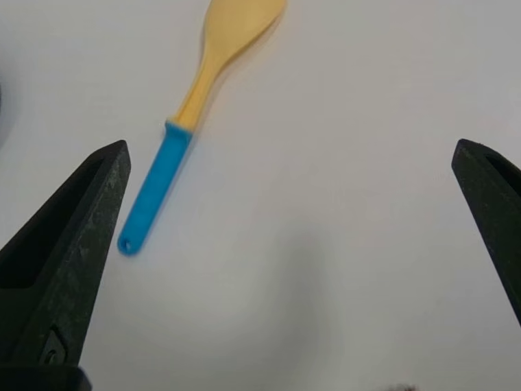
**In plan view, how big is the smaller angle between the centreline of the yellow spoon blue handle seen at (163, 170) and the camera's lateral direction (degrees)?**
64 degrees.

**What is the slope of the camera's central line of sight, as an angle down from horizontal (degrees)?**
76 degrees.

